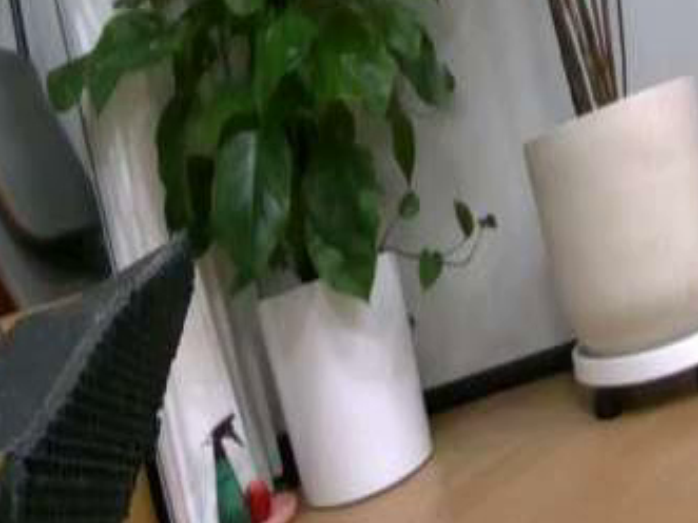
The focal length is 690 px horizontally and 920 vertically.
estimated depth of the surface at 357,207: 1.54 metres.
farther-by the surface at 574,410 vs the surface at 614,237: 0.25 metres.
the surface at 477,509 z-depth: 1.36 metres.
